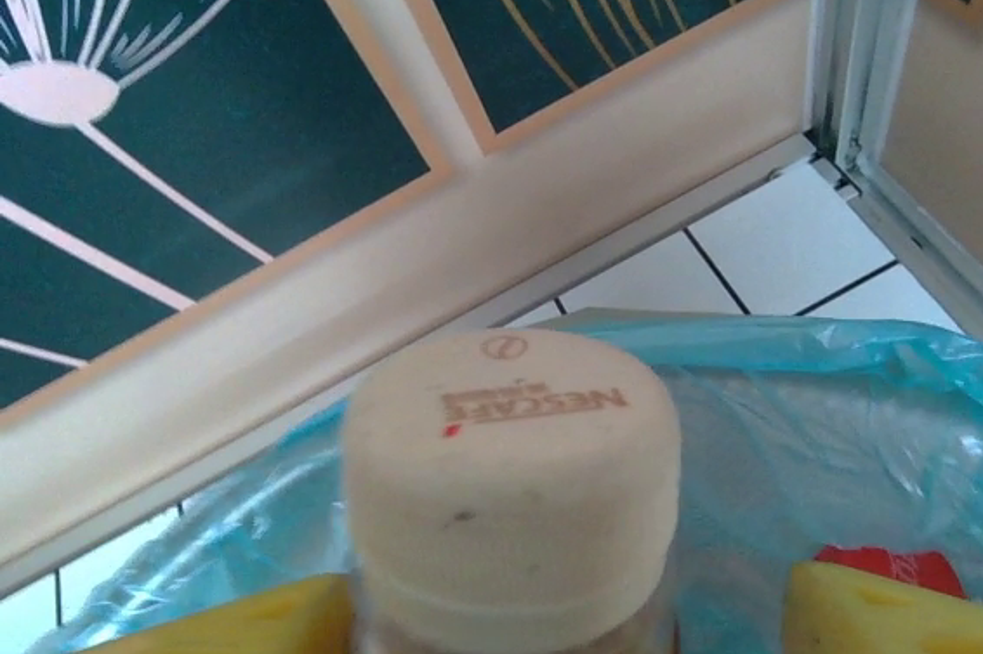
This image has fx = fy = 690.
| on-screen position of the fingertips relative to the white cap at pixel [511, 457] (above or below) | below |
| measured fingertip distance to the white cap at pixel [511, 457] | 1.6 in |
